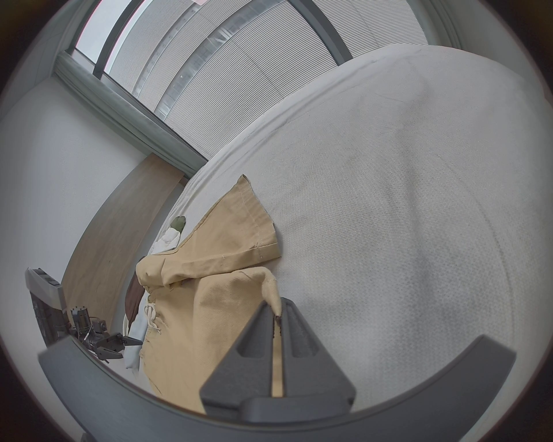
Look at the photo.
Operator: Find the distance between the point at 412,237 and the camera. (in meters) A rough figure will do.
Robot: 0.07 meters
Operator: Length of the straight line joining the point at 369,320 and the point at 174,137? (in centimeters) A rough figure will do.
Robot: 153 centimeters
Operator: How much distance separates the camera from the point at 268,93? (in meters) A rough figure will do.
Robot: 0.87 meters
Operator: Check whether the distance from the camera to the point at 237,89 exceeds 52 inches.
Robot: nope
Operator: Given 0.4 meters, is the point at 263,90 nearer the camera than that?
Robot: nope
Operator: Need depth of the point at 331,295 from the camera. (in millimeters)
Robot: 92 millimeters
